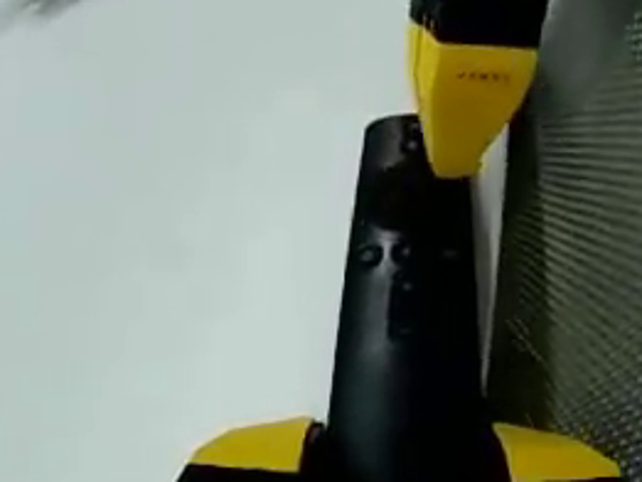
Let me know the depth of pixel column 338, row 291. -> 16.3 cm
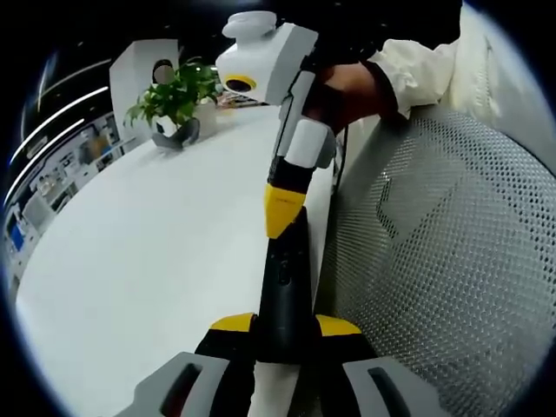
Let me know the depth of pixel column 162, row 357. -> 8.9 cm
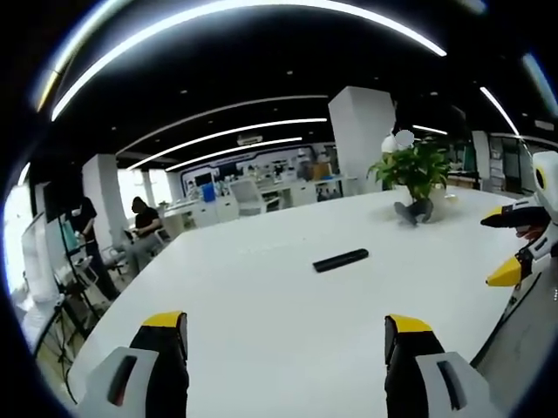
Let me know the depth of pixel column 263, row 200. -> 226.8 cm
